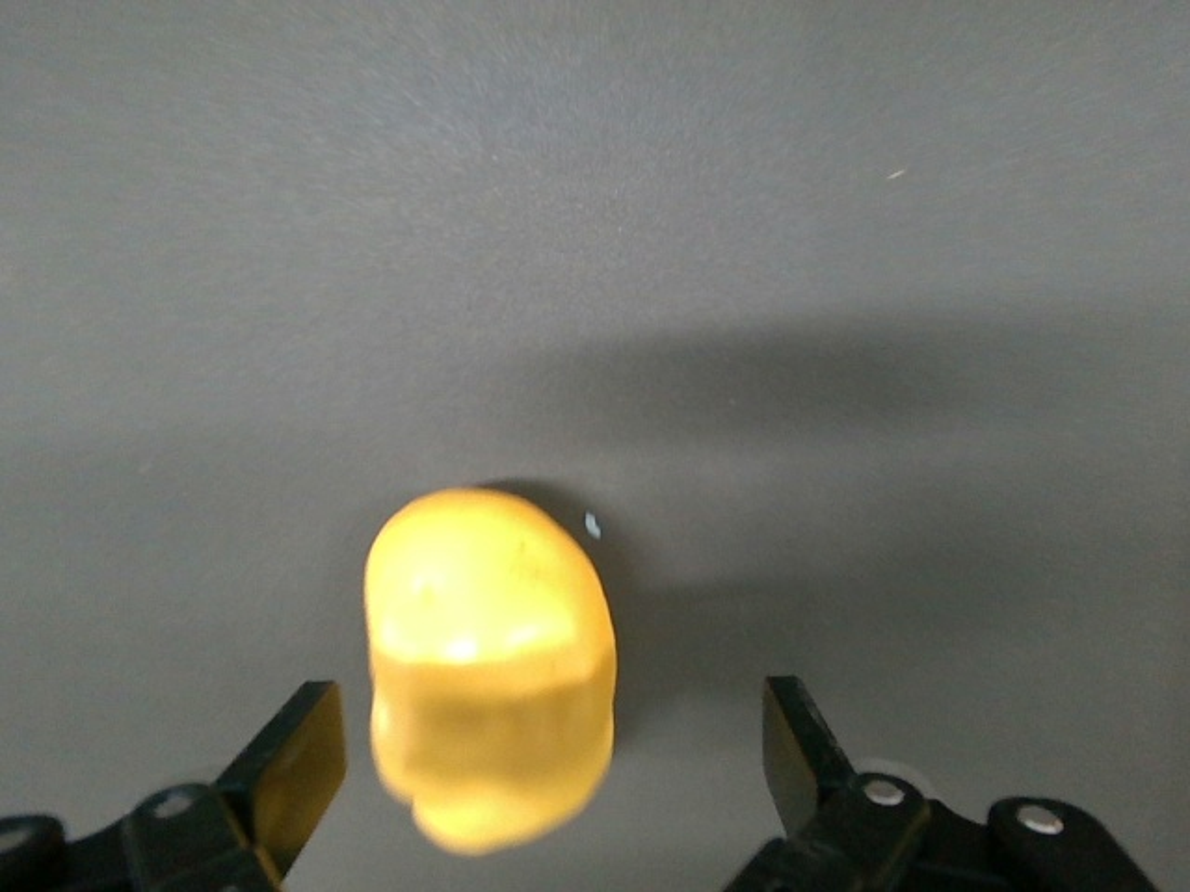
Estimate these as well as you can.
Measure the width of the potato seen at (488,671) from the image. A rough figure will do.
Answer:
approx. 0.06 metres
